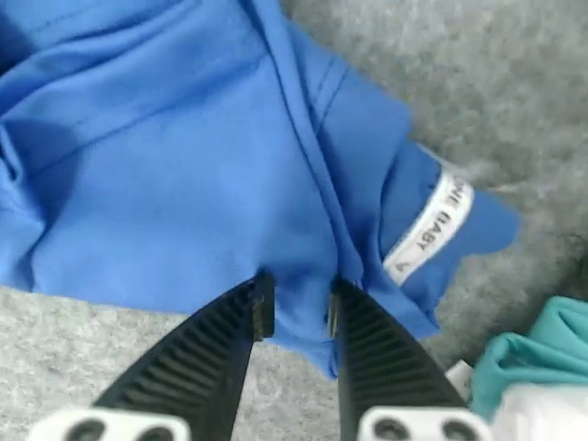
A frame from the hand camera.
Give me the range from the camera to the spot at pixel x=392, y=363. [m] Tell me briefly.
Somewhere near 0.093 meters.
From where this photo was taken, how far away is the spot at pixel x=288, y=205 in m? Tell me briefly.
Looks like 0.121 meters.
The spot at pixel x=334, y=19 is how far from the camera in m? Answer in a sentence.
The depth is 0.109 meters.
